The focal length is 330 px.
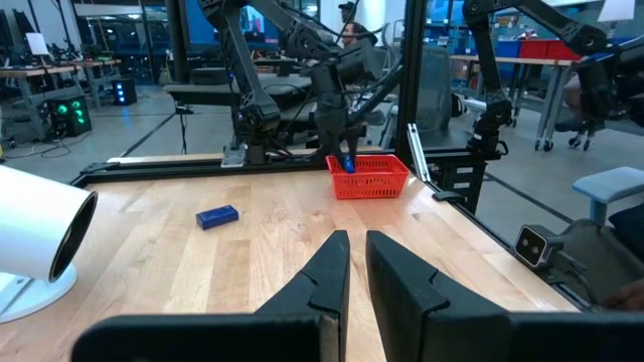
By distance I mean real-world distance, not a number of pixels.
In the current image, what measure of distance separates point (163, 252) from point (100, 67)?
5.295 m

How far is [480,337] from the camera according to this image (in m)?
0.042

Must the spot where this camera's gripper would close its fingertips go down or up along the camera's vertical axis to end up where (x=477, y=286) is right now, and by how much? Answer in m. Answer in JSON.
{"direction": "down", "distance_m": 0.106}

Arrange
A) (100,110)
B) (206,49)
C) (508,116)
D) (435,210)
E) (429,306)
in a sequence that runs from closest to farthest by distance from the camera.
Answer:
(429,306)
(435,210)
(508,116)
(206,49)
(100,110)

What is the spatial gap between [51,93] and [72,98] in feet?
0.685

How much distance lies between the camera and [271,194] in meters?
0.642

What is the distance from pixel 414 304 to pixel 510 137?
14.479ft

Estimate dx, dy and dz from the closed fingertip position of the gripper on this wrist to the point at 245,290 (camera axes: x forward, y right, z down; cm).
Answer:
(28.1, -10.6, 10.8)

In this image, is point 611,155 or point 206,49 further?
point 611,155

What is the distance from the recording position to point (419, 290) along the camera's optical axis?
6.6 cm

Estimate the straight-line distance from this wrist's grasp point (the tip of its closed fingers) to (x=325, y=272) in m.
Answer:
0.036

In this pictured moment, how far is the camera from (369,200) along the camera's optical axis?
0.622m

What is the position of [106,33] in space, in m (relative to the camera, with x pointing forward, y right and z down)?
(4.360, -2.958, -2.041)

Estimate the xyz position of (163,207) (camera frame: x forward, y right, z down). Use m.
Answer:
(0.582, -0.289, 0.042)

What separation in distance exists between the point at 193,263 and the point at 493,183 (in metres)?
2.636

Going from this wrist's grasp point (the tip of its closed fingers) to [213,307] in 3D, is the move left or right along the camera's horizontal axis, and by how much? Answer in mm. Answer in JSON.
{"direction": "left", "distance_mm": 134}

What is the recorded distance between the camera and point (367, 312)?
0.359 m

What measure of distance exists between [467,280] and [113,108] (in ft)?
19.331

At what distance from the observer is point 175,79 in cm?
112.5

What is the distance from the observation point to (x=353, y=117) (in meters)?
0.638

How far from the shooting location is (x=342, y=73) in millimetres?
588

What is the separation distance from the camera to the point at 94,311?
35.5 cm

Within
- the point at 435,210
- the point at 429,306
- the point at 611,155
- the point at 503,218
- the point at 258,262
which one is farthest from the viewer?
the point at 611,155

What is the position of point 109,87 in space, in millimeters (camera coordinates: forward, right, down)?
(4598, -3072, -1375)

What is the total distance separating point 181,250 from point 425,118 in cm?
173.3

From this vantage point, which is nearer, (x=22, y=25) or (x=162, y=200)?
(x=162, y=200)
